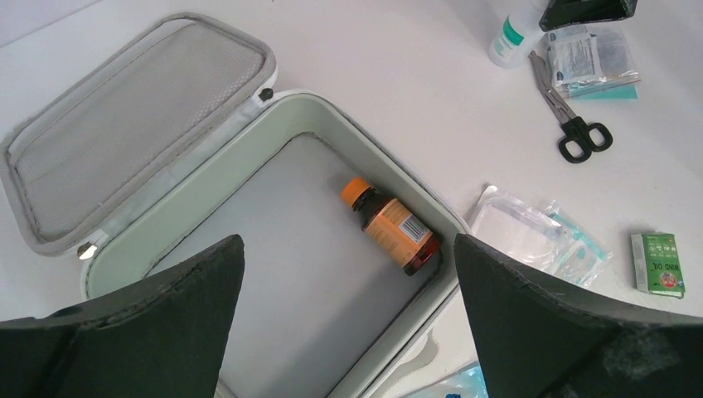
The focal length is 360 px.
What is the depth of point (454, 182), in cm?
38.3
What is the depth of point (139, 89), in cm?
34.3
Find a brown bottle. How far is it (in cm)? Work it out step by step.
Pixel: (394, 227)
Opposite edges: (349, 182), (427, 260)
Apparent span = sqrt((427 - 349)^2 + (260 - 182)^2) = 110 px
Real span ≈ 10.0 cm
Depth = focal length * real span / apparent span = 360 * 10.0 / 110 = 32.7 cm
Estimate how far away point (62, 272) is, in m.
0.349
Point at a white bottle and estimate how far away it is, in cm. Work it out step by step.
Pixel: (521, 33)
Opposite edges: (505, 20), (537, 43)
Apparent span = sqrt((537 - 505)^2 + (43 - 20)^2) = 39 px
Real span ≈ 4.3 cm
Depth = focal length * real span / apparent span = 360 * 4.3 / 39 = 39.7 cm
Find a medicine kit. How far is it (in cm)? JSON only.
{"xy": [174, 157], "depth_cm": 28.3}
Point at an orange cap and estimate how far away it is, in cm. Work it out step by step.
Pixel: (357, 186)
Opposite edges: (345, 201), (364, 180)
Apparent span = sqrt((364 - 345)^2 + (201 - 180)^2) = 28 px
Real span ≈ 2.6 cm
Depth = focal length * real span / apparent span = 360 * 2.6 / 28 = 33.4 cm
